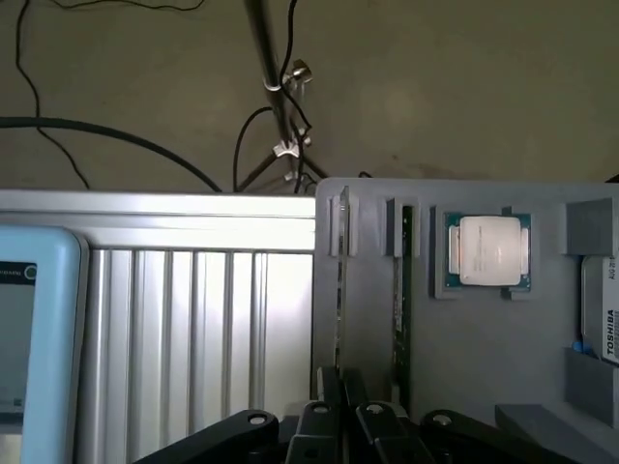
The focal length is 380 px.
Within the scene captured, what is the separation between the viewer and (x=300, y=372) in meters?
0.248

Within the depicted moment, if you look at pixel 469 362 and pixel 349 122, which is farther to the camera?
pixel 349 122

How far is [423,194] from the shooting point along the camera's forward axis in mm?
240

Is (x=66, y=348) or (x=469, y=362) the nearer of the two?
(x=66, y=348)

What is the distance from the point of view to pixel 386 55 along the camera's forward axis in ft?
3.762

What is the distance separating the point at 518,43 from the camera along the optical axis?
1.154 metres

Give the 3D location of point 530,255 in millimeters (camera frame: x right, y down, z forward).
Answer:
(135, 12, 230)

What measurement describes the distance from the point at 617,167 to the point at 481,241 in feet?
4.101

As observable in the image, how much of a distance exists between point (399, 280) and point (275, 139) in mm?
955

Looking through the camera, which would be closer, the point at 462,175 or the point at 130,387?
the point at 130,387

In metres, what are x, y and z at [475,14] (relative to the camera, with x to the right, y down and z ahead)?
(0.512, -0.681, 1.156)

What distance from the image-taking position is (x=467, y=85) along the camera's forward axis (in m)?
1.146

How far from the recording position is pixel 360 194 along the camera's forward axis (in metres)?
0.240

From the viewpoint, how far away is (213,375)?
248mm

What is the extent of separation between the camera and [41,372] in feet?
0.695

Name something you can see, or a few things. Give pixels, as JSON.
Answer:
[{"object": "ram", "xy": [341, 309]}]

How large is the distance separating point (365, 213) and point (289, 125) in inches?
16.10

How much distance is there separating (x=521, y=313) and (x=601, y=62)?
132.5cm
